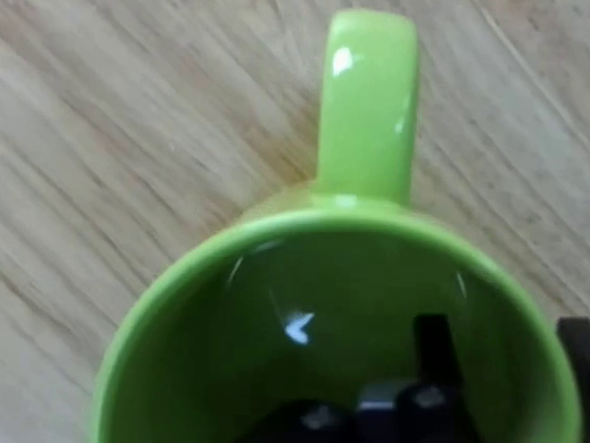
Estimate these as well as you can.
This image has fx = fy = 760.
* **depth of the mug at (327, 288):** 21.7 cm.
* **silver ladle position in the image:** Not in this picture.
